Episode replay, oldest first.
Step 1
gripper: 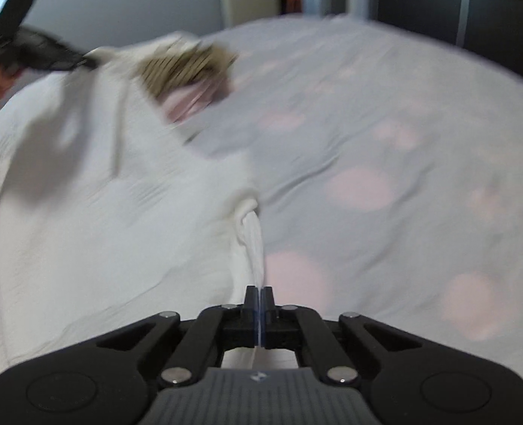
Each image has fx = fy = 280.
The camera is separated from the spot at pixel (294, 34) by 94 cm.
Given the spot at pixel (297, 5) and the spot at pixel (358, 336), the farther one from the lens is the spot at pixel (297, 5).
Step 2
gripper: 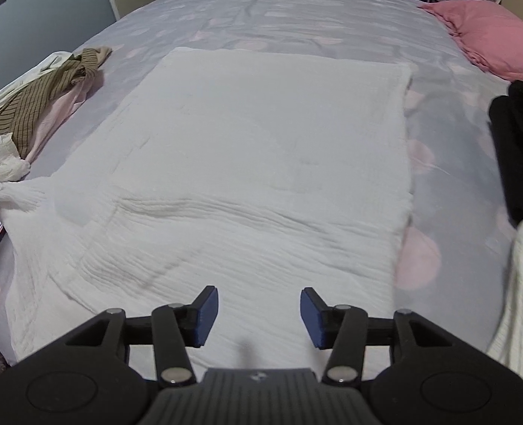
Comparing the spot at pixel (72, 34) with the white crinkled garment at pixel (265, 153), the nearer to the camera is the white crinkled garment at pixel (265, 153).
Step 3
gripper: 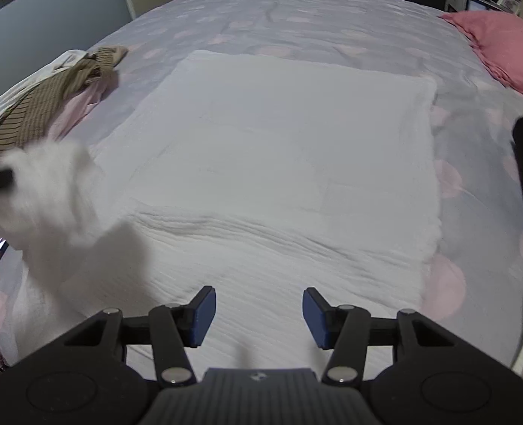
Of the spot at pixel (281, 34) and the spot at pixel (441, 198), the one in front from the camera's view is the spot at pixel (441, 198).
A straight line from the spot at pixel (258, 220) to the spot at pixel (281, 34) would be 56 cm long.
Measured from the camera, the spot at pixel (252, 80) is 45 cm away.
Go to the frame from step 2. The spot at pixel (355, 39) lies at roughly 55 cm from the camera.
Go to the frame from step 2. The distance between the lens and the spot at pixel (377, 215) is 27 cm.
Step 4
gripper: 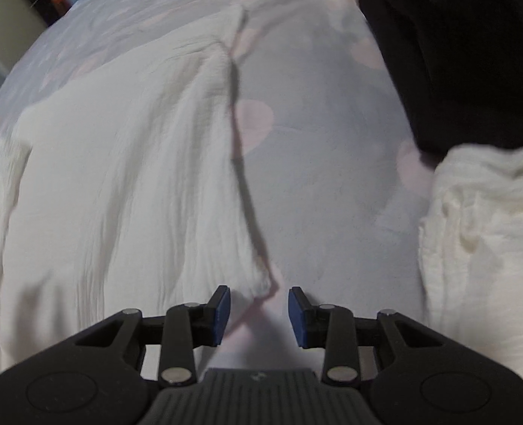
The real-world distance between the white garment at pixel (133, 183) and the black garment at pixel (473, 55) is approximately 28 cm.
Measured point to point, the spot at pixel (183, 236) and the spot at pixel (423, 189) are 18 cm apart.
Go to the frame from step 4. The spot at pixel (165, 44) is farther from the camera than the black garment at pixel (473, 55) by 24 cm.
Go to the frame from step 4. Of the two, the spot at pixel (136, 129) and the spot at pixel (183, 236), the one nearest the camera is the spot at pixel (183, 236).
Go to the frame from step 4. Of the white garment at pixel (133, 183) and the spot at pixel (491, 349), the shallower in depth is the spot at pixel (491, 349).
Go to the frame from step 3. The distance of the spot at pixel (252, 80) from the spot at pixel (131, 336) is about 46 cm.
